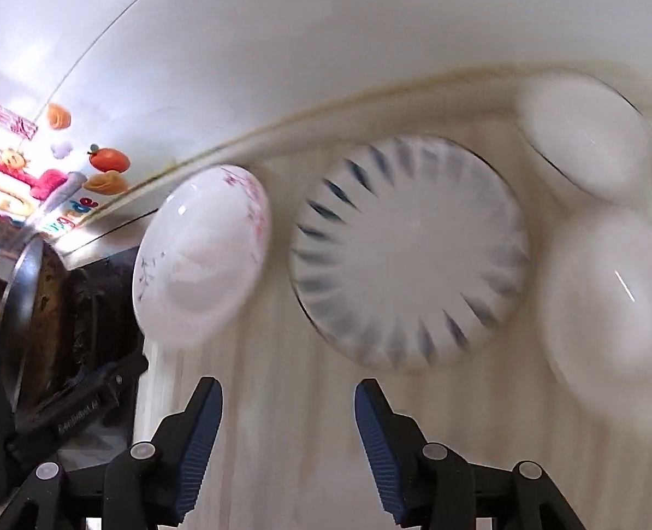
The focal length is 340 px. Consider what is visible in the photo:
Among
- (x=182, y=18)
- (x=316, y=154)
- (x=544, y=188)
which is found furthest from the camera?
(x=316, y=154)

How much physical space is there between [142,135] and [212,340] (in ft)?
0.755

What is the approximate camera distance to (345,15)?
19.0 centimetres

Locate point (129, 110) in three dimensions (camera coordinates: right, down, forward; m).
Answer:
(-0.184, -0.157, 0.263)

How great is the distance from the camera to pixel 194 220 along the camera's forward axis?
1.256 ft

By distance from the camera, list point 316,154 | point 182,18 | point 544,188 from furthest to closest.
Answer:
point 316,154, point 544,188, point 182,18

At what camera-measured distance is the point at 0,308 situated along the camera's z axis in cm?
37.0

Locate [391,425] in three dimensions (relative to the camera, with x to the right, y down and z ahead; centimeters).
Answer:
(1.8, 4.2, 8.2)

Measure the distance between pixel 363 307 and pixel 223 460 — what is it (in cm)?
19.0

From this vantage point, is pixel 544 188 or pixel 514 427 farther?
pixel 544 188

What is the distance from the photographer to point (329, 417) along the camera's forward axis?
241 mm

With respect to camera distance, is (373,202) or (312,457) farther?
(373,202)

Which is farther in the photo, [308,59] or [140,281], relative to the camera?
[140,281]

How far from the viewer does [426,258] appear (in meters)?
0.254

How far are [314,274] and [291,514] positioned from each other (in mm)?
207

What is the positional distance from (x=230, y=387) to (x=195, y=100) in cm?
26.7

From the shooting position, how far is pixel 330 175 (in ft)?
1.047

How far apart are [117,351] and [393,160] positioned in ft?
1.326

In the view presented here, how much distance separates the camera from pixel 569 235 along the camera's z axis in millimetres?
210

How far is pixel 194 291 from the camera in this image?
345 mm

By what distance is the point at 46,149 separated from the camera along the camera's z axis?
0.286 m

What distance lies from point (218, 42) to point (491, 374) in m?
0.311

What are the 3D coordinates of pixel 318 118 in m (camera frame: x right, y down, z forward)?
(-0.005, -0.137, 0.295)
